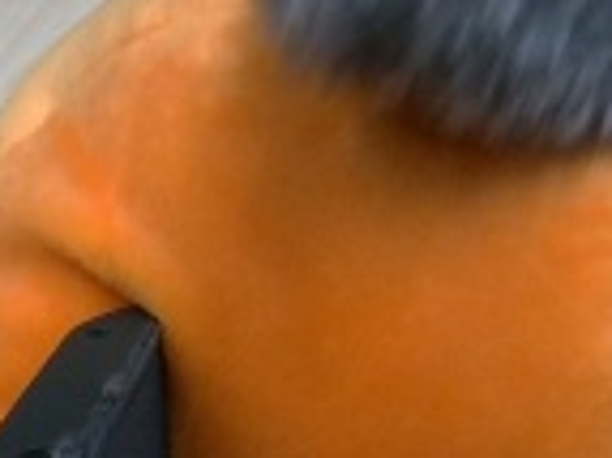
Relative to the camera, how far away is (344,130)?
83 mm

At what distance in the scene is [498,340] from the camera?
0.082 metres

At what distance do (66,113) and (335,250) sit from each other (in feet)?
0.100

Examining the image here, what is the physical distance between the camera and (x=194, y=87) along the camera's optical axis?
0.087 meters

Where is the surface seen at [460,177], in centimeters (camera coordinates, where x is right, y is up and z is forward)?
(1.3, 0.4, 8.2)

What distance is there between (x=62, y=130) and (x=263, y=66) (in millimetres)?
22

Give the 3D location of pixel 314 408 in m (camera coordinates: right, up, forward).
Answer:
(0.001, -0.017, 0.085)

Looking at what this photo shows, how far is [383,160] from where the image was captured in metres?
0.082

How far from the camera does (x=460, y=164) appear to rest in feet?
0.267

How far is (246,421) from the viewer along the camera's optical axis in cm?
8.8

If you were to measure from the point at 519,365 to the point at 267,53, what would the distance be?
0.118ft

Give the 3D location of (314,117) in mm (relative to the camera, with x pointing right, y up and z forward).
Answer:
(1, 10, 84)

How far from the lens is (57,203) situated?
0.093 metres

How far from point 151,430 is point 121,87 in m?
0.032

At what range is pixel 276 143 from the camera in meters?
0.085

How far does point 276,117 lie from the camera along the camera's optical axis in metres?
0.085
